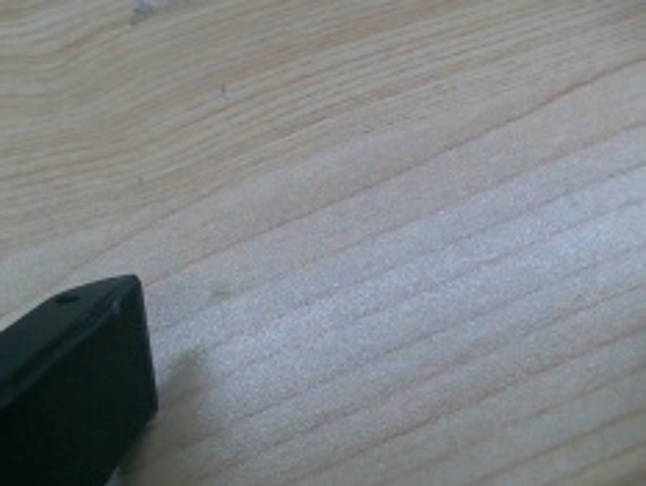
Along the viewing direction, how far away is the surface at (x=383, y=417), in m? About 0.098 meters.
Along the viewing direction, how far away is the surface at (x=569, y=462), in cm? About 9.2 centimeters.
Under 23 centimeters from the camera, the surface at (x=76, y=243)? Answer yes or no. Yes.
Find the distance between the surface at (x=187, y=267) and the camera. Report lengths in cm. About 11.3 centimeters.
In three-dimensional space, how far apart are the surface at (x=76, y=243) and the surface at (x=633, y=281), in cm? About 10.4 centimeters.
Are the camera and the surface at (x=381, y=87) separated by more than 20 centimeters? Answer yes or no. No.
